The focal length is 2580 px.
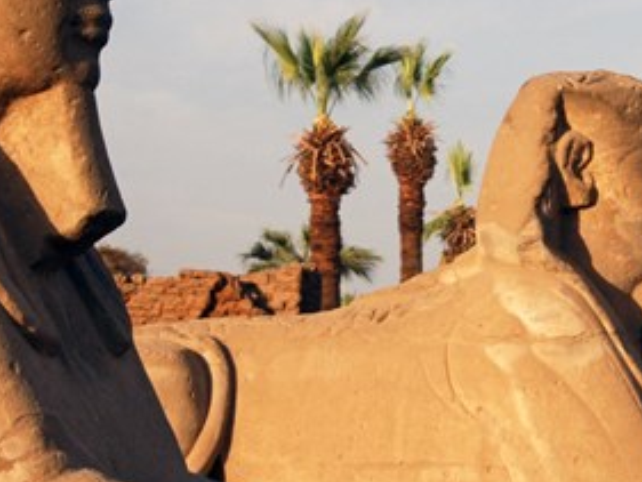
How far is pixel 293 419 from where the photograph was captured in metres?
8.31

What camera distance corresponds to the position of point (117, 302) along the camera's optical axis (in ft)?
16.1

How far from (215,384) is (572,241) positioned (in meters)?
1.26

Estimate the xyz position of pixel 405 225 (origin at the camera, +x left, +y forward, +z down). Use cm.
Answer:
(-90, 2750, -17)

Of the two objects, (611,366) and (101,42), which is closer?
(101,42)

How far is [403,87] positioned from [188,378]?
20637 millimetres

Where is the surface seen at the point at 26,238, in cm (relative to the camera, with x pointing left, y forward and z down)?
(51, 449, 0)

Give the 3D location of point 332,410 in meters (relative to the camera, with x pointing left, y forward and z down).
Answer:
(-0.04, 8.23, 0.54)

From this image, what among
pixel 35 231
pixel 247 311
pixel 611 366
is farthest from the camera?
pixel 247 311

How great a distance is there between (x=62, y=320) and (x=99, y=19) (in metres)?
0.53

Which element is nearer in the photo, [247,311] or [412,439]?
[412,439]

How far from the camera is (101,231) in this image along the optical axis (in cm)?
453

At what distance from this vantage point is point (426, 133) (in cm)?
2839

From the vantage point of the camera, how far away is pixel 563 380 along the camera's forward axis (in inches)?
302

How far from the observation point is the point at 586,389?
25.1ft

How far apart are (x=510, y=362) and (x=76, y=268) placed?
3207 millimetres

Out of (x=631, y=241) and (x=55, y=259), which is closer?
(x=55, y=259)

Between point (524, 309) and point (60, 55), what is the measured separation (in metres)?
3.61

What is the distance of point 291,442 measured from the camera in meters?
8.29

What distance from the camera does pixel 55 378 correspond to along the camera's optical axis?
167 inches

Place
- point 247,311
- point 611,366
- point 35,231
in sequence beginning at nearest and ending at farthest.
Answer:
point 35,231 < point 611,366 < point 247,311

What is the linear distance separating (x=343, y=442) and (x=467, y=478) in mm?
525

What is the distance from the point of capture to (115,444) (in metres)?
4.48
